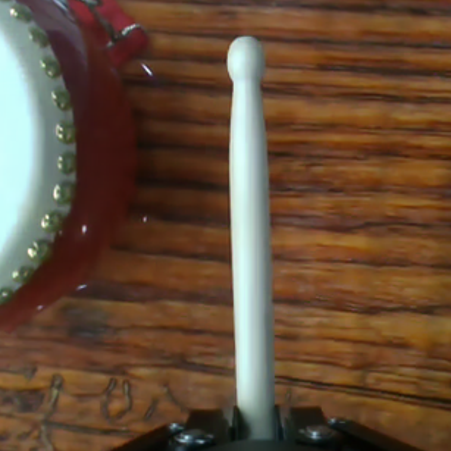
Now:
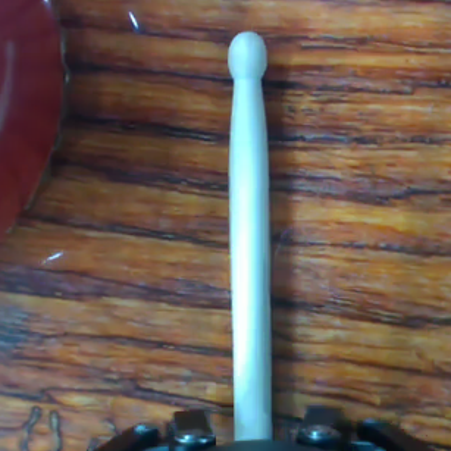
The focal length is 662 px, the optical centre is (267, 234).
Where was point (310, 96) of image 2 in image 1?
[299, 161]
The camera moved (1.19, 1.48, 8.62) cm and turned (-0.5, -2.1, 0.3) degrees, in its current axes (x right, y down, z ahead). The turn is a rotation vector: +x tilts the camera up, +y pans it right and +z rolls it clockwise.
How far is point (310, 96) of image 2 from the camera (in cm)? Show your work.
Same point in image 1: (299, 161)
Lens distortion: small
Without the rotation = (299, 161) rotated by (0.5, 2.1, -0.3) degrees = (323, 155)
Parallax in y = 155 - 96 = 59 px
Pixels from centre = 155 - 234 = -79 px
Depth = (focal length · move down - pixels from centre · move ahead) / parallax = (662 · 1.48 - (-79) · 8.62) / 59 = (979.76 - (-680.98)) / 59 = 1660.74 / 59 = 28.1 cm
